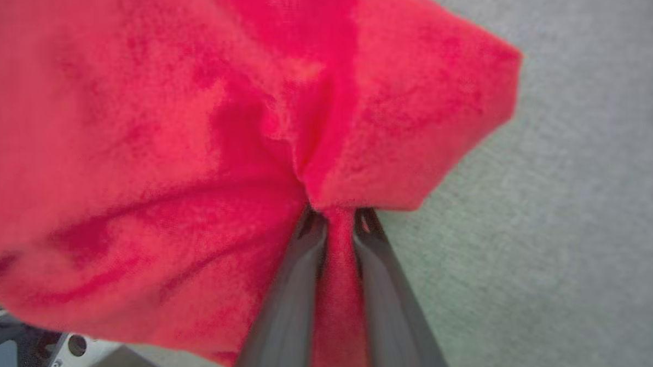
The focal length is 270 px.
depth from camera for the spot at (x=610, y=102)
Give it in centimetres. 9.9 centimetres
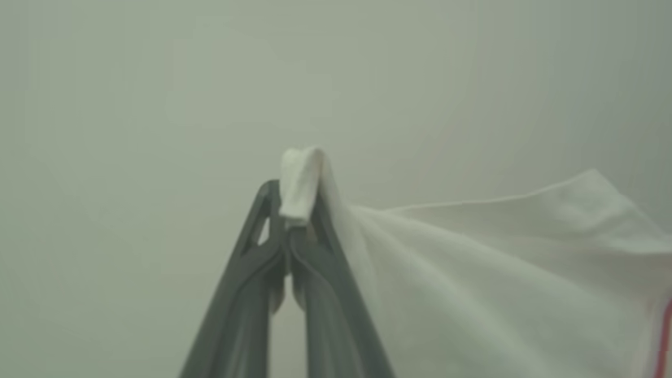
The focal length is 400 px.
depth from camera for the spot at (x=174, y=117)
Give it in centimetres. 37.7 centimetres
